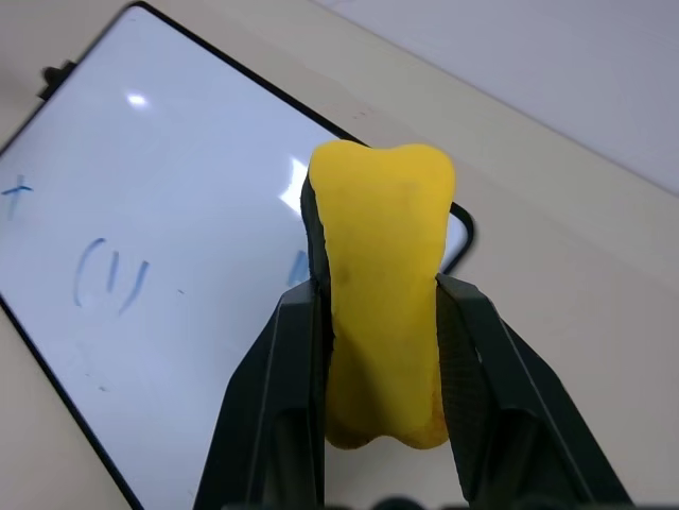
camera range to the point at (x=368, y=287) = 3.5 in.
deeper of the point at (x=532, y=492) and the point at (x=401, y=278) = The point at (x=401, y=278).
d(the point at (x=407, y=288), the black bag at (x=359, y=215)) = Not in frame.
eraser (x, y) = (x=383, y=287)
